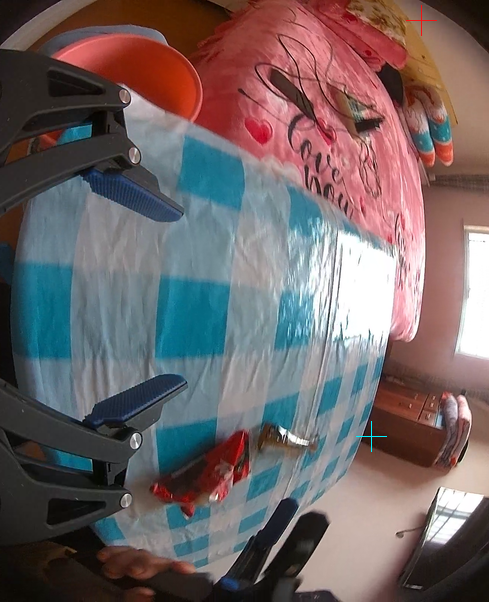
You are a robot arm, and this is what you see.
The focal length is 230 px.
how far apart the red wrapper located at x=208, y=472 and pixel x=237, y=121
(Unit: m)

roughly 0.407 meters

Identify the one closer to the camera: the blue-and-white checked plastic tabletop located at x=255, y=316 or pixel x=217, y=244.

pixel x=217, y=244

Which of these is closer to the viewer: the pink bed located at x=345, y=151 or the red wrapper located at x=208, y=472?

the red wrapper

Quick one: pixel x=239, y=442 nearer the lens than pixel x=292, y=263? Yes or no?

yes

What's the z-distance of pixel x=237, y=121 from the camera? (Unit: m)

roughly 0.252 meters

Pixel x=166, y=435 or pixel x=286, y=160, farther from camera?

pixel x=286, y=160

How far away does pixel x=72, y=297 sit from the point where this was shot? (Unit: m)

roughly 0.105 meters

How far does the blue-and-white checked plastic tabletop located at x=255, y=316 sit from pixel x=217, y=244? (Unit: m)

roughly 0.068 meters

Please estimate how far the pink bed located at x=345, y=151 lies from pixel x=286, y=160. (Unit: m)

roughly 0.284 meters

